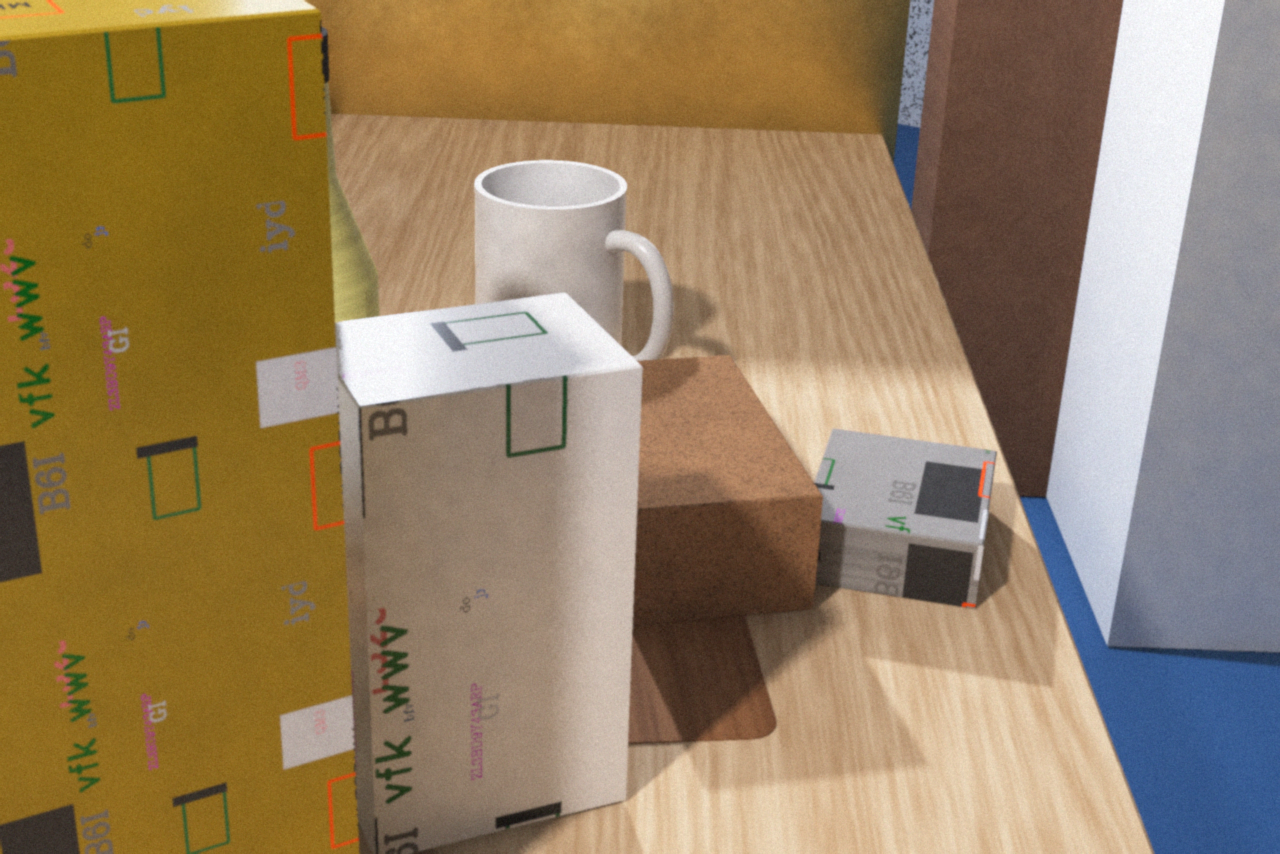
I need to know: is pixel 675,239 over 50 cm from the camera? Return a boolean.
True
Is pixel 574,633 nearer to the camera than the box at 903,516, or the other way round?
Pixel 574,633
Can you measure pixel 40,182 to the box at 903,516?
43.9 cm
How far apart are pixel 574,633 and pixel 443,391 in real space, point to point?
10.2 cm
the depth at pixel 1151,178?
193.3 cm
